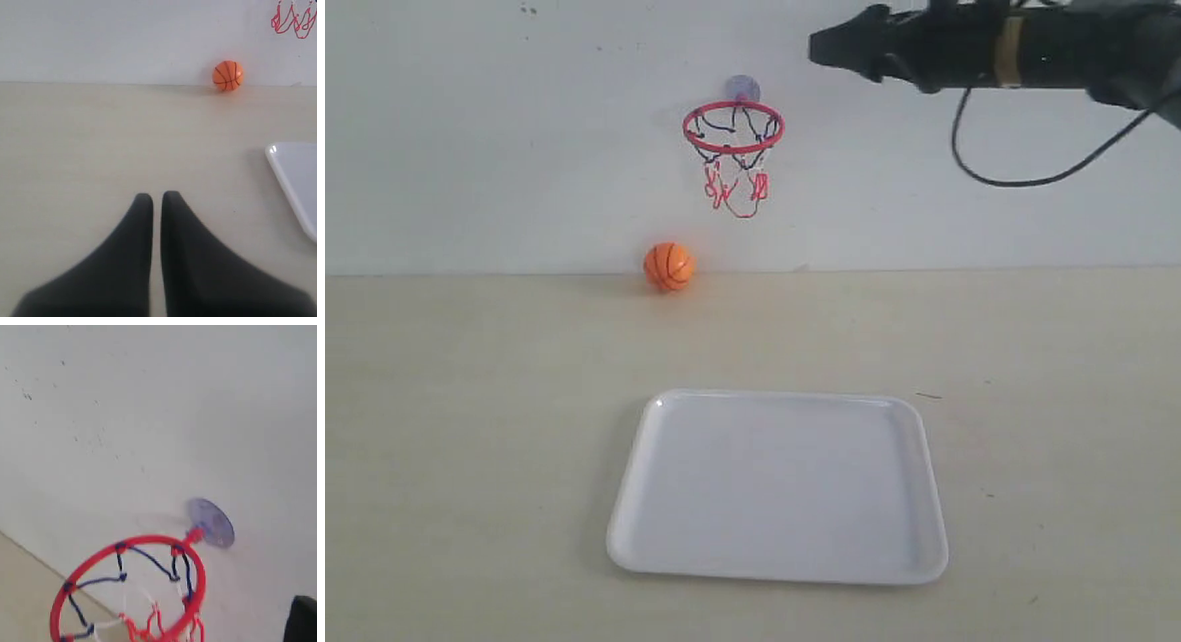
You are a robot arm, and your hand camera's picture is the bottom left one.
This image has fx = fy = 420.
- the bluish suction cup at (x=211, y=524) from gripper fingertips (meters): 0.16
